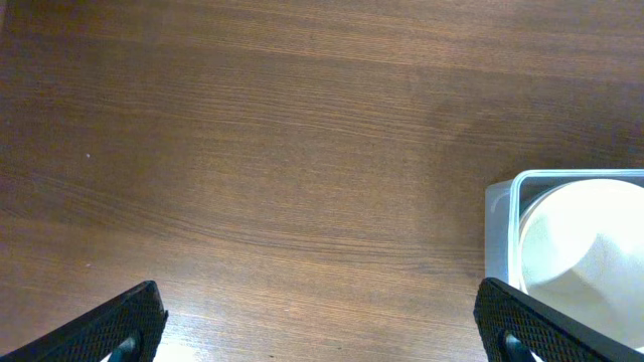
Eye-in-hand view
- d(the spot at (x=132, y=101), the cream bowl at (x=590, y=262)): 63.9 centimeters
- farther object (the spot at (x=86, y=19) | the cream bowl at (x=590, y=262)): the spot at (x=86, y=19)
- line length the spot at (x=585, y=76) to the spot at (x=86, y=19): 71.3 centimeters
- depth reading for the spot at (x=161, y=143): 46.7 centimeters
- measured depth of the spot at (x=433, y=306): 42.3 centimeters
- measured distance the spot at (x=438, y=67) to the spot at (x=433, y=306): 31.7 centimeters
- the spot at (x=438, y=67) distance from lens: 44.1 centimeters
